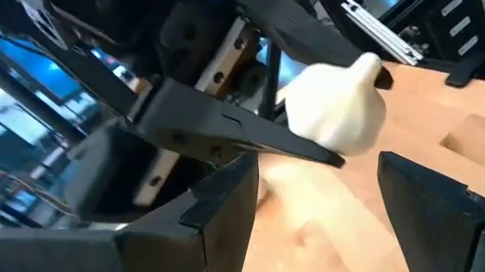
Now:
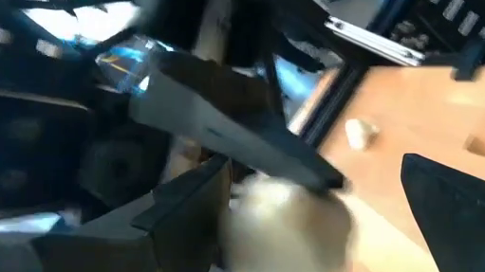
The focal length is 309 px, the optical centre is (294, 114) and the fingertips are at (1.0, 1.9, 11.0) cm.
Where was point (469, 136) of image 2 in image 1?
[448, 134]
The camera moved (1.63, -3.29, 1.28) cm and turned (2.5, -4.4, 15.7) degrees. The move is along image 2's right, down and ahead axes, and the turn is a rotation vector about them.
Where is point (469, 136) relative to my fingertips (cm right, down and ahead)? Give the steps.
In image 1: (448, 134)
Lens distortion: small
Without the rotation = (448, 134) rotated by (-2.5, 4.4, -15.7) degrees = (480, 101)
Shift in y = 101 − 136 = -35 px
Pixels from centre = 101 − 114 = -13 px
Depth = (focal length × move down − pixels from centre × move ahead) / shift = (309 × (-3.29) − (-13) × 1.28) / (-35) = (-1016.61 − (-16.64)) / (-35) = -999.97 / (-35) = 28.6 cm
Right of the camera = (x − centre x) × depth / focal length = (469 − 294) × 28.6 / 309 = 16.2 cm
Down from the camera = (y − centre y) × depth / focal length = (136 − 114) × 28.6 / 309 = 2.0 cm
Offset = (right, down, depth) − fingertips = (16.2, 2.0, 28.6) − (1.0, 1.9, 11.0) = (15.2, 0.1, 17.6) cm
Is that point where the fingertips would close? no
